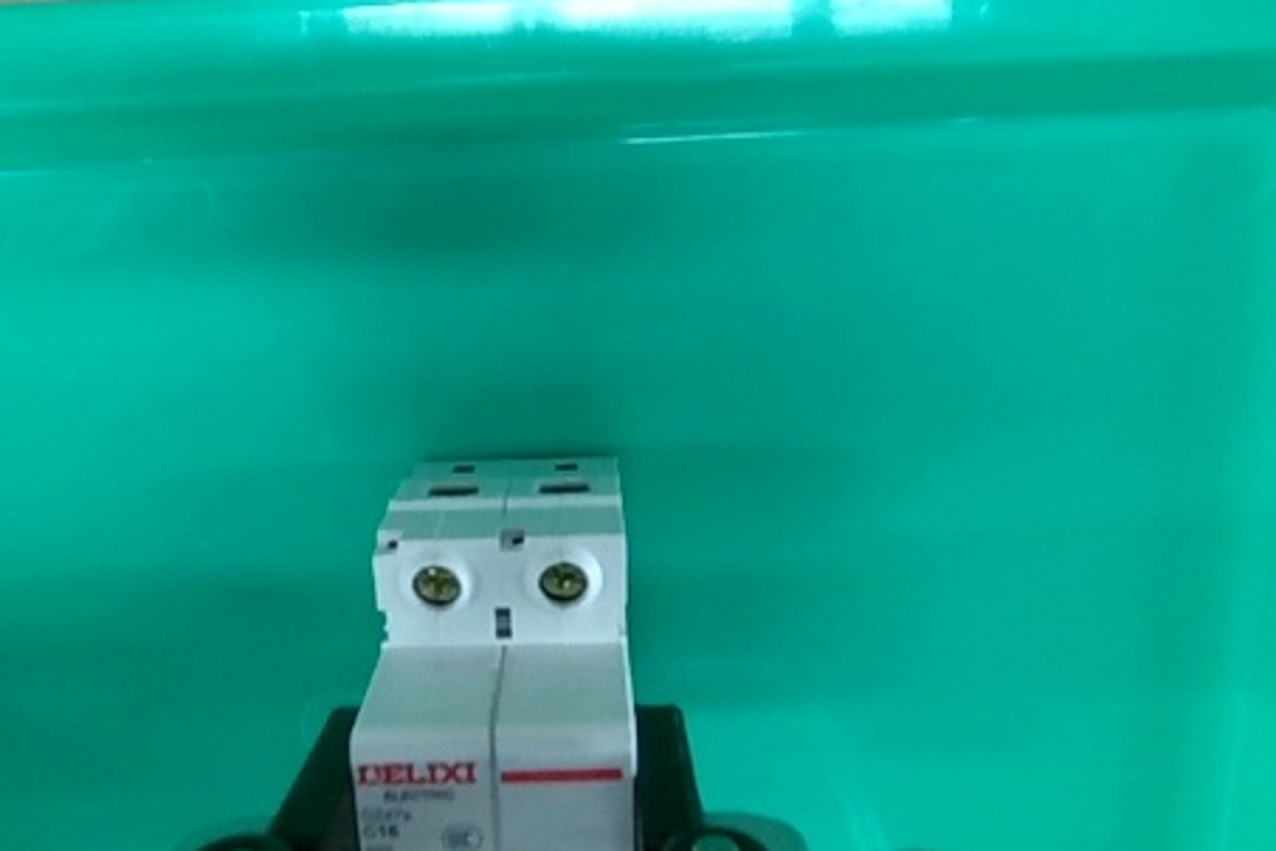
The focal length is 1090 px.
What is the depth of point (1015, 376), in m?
0.189
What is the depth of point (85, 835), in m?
0.217
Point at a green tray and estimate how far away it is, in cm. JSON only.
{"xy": [1004, 305], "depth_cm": 18.5}
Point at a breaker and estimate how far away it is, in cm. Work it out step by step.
Location: (497, 731)
Opposite edges: (353, 753), (634, 747)
Size in the image = √((634 − 353)² + (753 − 747)²) = 281 px
Real size ≈ 3.6 cm
Distance = focal length × real size / size in the image = 1090 × 3.6 / 281 = 14.0 cm
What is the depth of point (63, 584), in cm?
20.1
